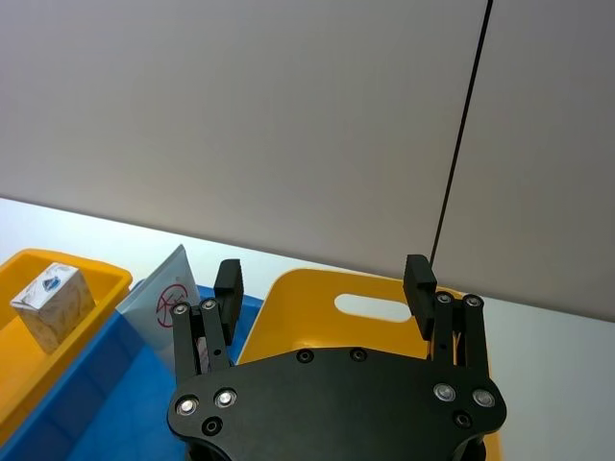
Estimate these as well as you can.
**Question:** Distance of pixel x=451, y=166 from the lens? No need to be exact.
**Answer:** 41 centimetres.

**Question:** Distance of pixel x=5, y=186 from the lens? No need to be exact.
**Answer:** 72 centimetres.

**Question:** Distance of pixel x=474, y=190 from the lens? No need to be exact.
**Answer:** 42 centimetres.

**Question:** Distance of pixel x=482, y=182 from the lens? No need to be exact.
**Answer:** 41 centimetres.

